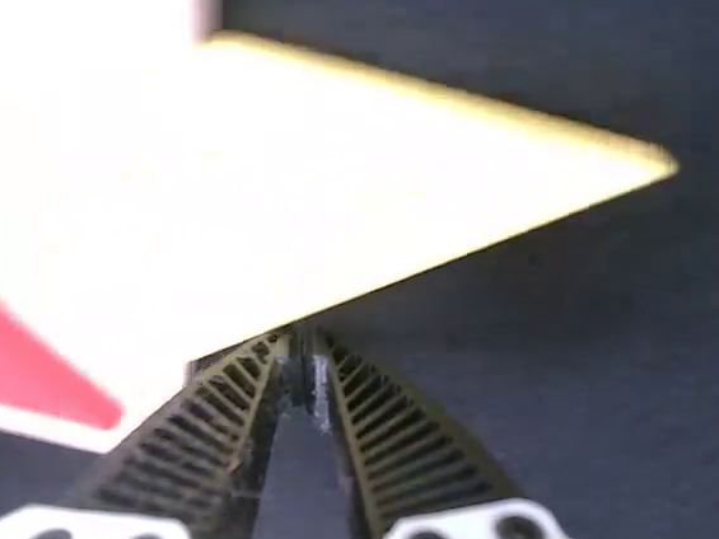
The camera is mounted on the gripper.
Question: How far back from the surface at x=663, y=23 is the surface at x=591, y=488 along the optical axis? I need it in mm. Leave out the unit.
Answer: 69

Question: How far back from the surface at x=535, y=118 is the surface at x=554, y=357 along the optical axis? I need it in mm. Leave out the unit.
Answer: 32

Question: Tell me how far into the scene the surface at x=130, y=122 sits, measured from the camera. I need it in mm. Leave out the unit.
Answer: 95

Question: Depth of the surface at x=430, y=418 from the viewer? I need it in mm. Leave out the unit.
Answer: 99

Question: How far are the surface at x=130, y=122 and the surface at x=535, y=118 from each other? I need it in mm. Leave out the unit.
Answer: 66

